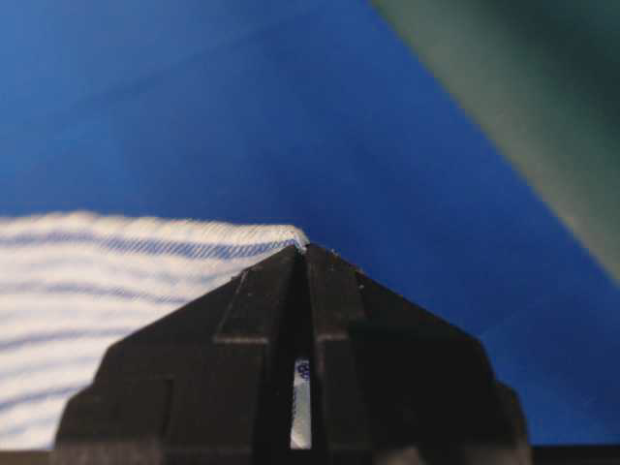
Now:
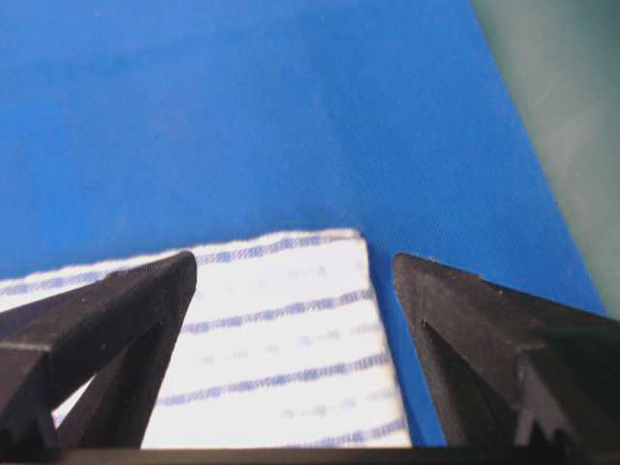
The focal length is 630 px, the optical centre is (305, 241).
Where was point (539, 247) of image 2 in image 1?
[445, 117]
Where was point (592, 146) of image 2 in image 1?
[465, 47]
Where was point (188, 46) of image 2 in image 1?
[182, 62]
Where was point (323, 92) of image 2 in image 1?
[277, 66]
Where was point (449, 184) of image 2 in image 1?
[375, 96]
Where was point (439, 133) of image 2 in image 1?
[361, 69]
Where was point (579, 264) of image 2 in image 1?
[476, 121]
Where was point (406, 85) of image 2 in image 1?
[332, 48]
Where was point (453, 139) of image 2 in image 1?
[372, 70]
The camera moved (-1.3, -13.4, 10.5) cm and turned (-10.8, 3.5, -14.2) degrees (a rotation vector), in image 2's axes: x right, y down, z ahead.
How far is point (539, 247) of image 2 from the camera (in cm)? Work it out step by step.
Same point in image 1: (445, 117)
Lens distortion: small
Without the rotation = (445, 117) rotated by (10.8, -3.5, 14.2) degrees = (453, 27)
Shift in y = 27 − 247 = -220 px
Pixels from centre = 27 − 241 = -214 px
Depth = (focal length × move down − pixels from centre × move ahead) / shift = (630 × (-13.4) − (-214) × 10.5) / (-220) = (-8442 − (-2247)) / (-220) = -6195 / (-220) = 28.2 cm
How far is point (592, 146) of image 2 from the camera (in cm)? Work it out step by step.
Same point in image 1: (465, 47)
Lens distortion: small
Without the rotation = (465, 47) rotated by (10.8, -3.5, 14.2) degrees = (495, -42)
Shift in y = -42 − 146 = -188 px
Pixels from centre = -42 − 241 = -283 px
Depth = (focal length × move down − pixels from centre × move ahead) / shift = (630 × (-13.4) − (-283) × 10.5) / (-188) = (-8442 − (-2971.5)) / (-188) = -5470.5 / (-188) = 29.1 cm
